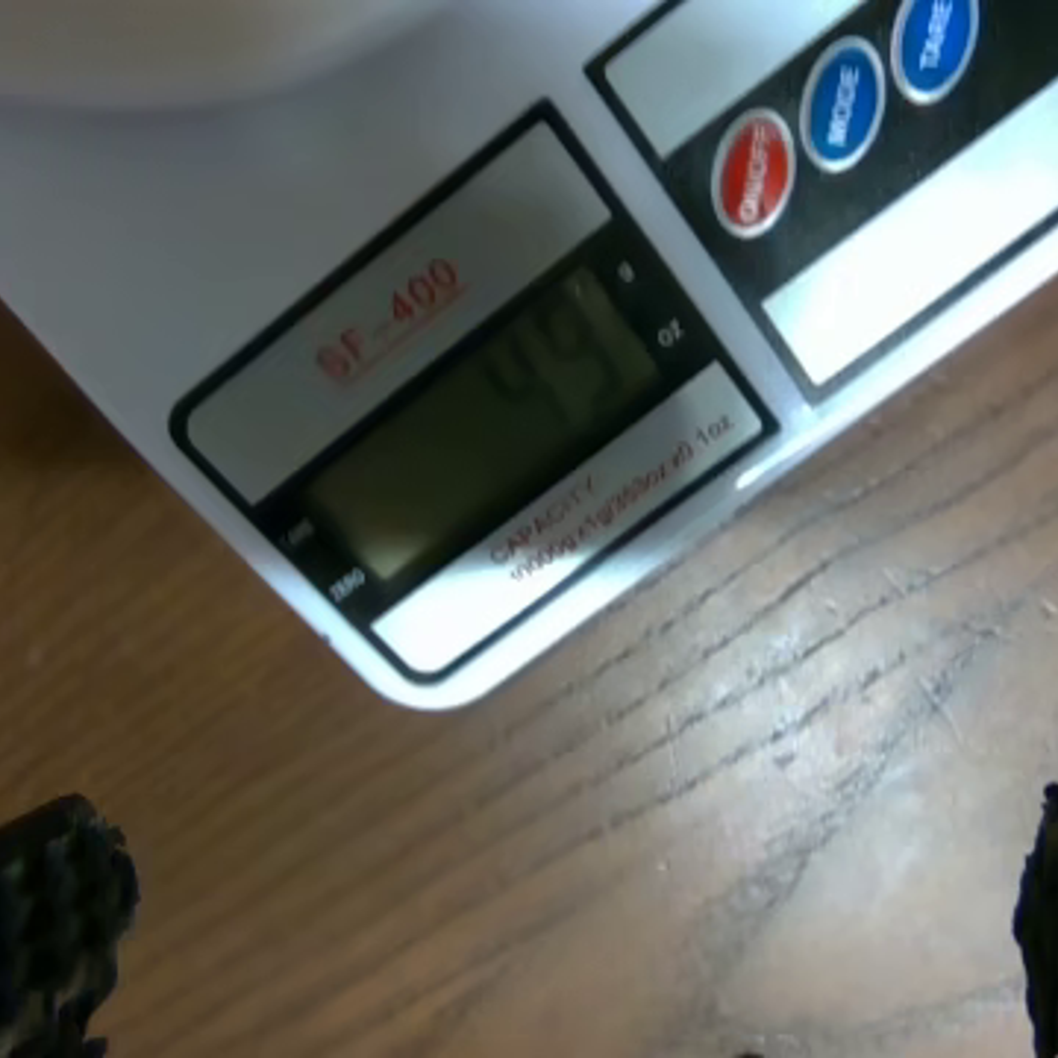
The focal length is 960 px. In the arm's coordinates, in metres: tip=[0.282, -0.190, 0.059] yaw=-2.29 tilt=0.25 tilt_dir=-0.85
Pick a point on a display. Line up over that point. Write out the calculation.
Display: pixel (527, 401)
Spot straight below the gripper: (563, 640)
Offset right in the image ≈ -0.006 m
Offset up in the image ≈ 0.043 m
Image right, in the arm's axes = (cos(yaw), sin(yaw)) = (cos(-2.29), sin(-2.29)) = (-0.659, -0.752)
Image up, in the arm's axes = (-sin(yaw), cos(yaw)) = (0.752, -0.659)
Move = offset right × image right + offset up × image up = -0.006 × (-0.659, -0.752) + 0.043 × (0.752, -0.659) = (0.036, -0.024) m
Target = tip + move = (0.282, -0.190) + (0.036, -0.024) = (0.318, -0.214) m
Distance to move = √(0.036² + (-0.024)²) = 0.043 m
Lined up to begin with (within 0.02 m)? 0.043 ≥ 0.02, so no
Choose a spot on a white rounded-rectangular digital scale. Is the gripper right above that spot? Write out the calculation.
White rounded-rectangular digital scale: pixel (474, 298)
Spot straight below the gripper: (563, 640)
Offset right in the image ≈ -0.013 m
Offset up in the image ≈ 0.057 m
Image right, in the arm's axes = (cos(yaw), sin(yaw)) = (cos(-2.29), sin(-2.29)) = (-0.659, -0.752)
Image up, in the arm's axes = (-sin(yaw), cos(yaw)) = (0.752, -0.659)
Move = offset right × image right + offset up × image up = -0.013 × (-0.659, -0.752) + 0.057 × (0.752, -0.659) = (0.051, -0.028) m
Target = tip + move = (0.282, -0.190) + (0.051, -0.028) = (0.333, -0.218) m
Distance to move = √(0.051² + (-0.028)²) = 0.058 m
Lined up (within 0.02 m)? 0.058 ≥ 0.02, so no
